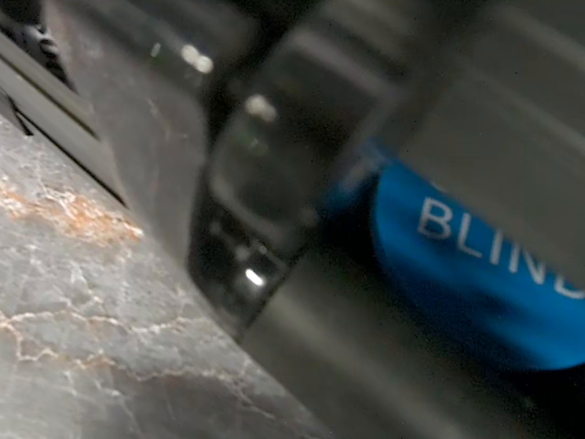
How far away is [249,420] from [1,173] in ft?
0.291

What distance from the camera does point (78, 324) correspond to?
0.124 metres

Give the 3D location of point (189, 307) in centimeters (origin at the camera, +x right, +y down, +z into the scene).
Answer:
(-2.6, 2.0, 13.1)

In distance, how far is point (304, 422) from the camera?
0.419ft

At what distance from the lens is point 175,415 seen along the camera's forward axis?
0.403 ft

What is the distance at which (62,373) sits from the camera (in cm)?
12.0

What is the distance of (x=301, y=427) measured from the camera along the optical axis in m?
0.127

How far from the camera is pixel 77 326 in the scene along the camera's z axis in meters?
0.124

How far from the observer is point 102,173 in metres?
0.124

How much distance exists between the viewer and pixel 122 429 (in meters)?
0.119

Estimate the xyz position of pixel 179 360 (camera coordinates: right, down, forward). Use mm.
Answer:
(-28, 31, 127)

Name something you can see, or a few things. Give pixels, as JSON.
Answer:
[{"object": "blue chip", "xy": [487, 283]}]
